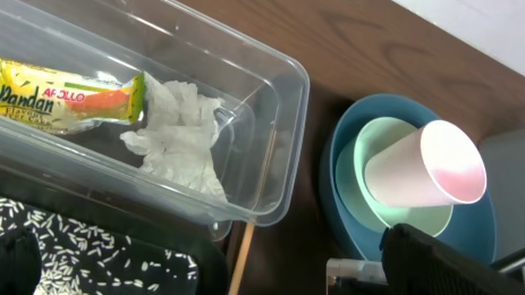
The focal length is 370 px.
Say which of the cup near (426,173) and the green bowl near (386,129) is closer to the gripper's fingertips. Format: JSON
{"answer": "cup"}

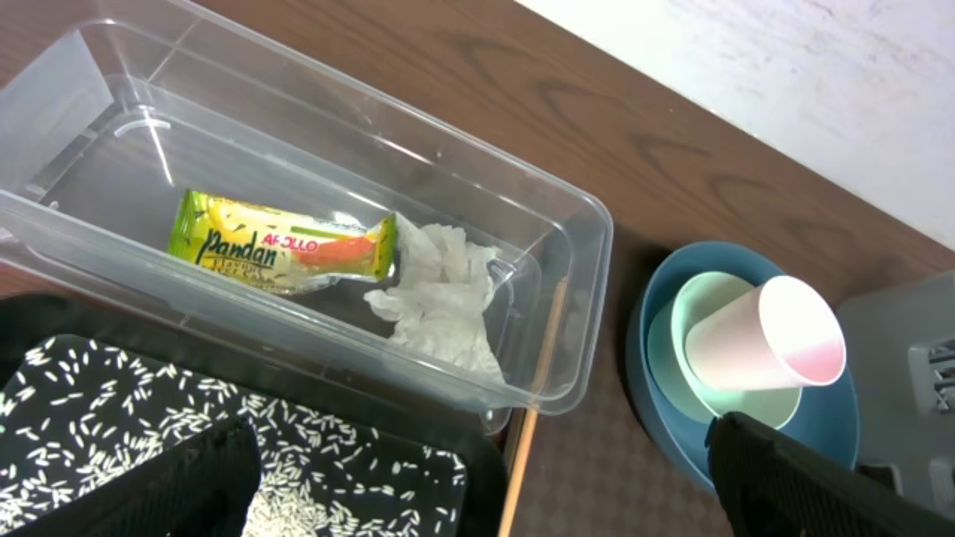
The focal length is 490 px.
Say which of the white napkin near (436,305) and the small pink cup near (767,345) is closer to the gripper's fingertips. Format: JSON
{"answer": "white napkin"}

